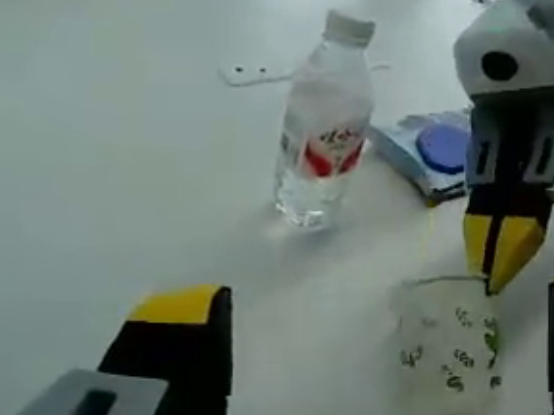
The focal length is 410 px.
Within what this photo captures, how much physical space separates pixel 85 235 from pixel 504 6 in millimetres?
343

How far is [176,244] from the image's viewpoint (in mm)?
308

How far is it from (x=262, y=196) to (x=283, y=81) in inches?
8.93

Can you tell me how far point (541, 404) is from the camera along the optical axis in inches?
8.69

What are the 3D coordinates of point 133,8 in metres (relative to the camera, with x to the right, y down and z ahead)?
(-0.283, -0.334, 0.647)

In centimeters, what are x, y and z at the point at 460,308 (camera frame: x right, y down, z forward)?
(9.7, 6.0, 20.4)

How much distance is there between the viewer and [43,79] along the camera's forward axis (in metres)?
0.44

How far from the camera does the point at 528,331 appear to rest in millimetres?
270

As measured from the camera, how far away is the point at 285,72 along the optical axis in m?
0.54

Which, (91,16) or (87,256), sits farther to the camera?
(91,16)

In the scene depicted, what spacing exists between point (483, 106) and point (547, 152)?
62 millimetres

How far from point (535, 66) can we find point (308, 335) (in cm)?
22.7

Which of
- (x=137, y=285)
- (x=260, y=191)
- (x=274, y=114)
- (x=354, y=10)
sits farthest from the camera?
(x=354, y=10)

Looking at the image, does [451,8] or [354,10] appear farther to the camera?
[451,8]

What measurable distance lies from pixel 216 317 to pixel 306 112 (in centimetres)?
18.6

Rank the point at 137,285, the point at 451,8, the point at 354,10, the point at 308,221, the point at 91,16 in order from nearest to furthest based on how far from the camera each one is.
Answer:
the point at 137,285
the point at 308,221
the point at 91,16
the point at 354,10
the point at 451,8

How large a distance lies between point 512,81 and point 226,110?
31.8 centimetres

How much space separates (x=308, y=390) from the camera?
23.6 centimetres

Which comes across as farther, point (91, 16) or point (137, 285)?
point (91, 16)

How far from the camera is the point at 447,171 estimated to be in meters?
0.41

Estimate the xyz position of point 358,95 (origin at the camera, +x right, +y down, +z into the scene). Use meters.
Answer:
(0.053, -0.073, 0.252)

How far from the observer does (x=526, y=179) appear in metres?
0.21

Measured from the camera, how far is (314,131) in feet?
0.87
